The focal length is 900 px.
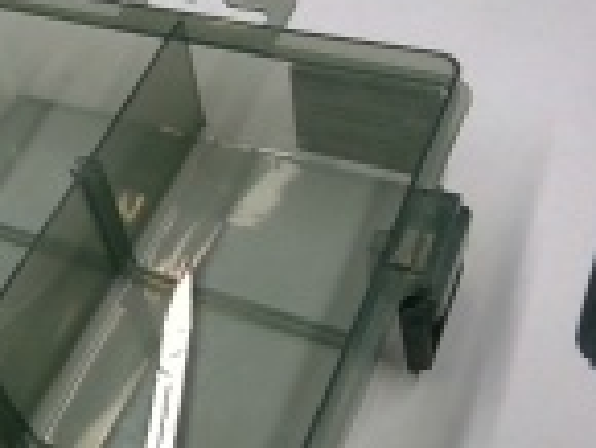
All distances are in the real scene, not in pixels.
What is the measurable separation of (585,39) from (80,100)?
5.31 inches

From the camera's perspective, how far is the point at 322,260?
21.4 centimetres

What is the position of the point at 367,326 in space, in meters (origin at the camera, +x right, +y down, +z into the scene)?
(0.011, 0.018, 0.162)

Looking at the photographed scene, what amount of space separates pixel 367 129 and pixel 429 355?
0.186 ft

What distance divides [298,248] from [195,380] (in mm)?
41

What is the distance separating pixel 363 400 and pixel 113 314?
6.0cm

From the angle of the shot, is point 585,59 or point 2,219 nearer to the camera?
point 2,219

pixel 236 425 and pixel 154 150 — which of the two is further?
pixel 154 150

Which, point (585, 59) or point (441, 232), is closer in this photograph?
point (441, 232)

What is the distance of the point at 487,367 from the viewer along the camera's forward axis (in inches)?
7.76

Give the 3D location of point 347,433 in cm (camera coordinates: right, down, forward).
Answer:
(0.9, 4.2, 18.7)

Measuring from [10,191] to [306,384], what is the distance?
0.098 meters

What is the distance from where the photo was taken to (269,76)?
0.213 m

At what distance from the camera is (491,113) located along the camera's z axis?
24.0cm

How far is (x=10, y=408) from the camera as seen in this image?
0.178 metres

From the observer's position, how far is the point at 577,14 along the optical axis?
0.259 m

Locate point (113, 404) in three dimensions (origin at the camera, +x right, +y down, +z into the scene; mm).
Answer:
(-41, 40, 194)

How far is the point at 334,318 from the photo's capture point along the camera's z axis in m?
0.205

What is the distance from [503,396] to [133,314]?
3.19 inches

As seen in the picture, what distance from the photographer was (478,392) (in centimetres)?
19.4

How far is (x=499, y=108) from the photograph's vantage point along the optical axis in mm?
241

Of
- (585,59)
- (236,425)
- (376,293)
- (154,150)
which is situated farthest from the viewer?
(585,59)

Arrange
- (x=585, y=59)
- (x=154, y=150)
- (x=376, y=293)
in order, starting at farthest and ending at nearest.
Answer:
(x=585, y=59)
(x=154, y=150)
(x=376, y=293)
